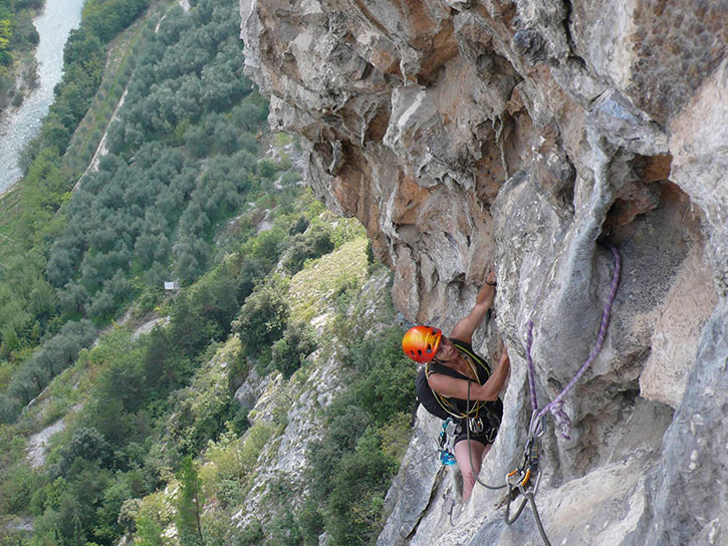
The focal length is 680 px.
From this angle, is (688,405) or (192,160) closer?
(688,405)

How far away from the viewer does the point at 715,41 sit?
3609 mm

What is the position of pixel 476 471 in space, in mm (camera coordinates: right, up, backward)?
(1242, -2190, -7513)

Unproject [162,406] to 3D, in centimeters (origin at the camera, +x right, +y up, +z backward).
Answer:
(-1032, -686, -3480)

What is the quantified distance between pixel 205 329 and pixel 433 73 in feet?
99.7

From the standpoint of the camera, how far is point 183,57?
189 feet

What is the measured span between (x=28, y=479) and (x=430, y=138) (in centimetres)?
3302

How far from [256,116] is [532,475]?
163 feet

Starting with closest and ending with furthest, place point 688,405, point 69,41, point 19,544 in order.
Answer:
point 688,405 → point 19,544 → point 69,41

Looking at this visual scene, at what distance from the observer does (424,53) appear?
7.95 metres

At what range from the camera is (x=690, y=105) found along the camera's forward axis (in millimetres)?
3810

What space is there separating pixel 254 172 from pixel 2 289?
21.8m

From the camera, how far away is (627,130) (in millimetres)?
4272

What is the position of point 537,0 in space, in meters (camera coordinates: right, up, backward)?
(1.16, 1.81, -4.56)

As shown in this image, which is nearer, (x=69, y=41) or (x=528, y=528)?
(x=528, y=528)

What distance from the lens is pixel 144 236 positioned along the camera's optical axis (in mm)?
47719

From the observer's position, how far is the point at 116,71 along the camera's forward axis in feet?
235

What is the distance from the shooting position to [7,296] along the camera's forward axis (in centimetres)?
5149

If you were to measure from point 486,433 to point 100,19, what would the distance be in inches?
3235

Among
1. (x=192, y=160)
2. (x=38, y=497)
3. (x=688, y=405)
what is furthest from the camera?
(x=192, y=160)

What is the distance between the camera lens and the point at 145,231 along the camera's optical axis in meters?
48.3

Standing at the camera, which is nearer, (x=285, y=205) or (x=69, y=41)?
(x=285, y=205)

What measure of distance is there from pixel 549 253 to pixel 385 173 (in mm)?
5631
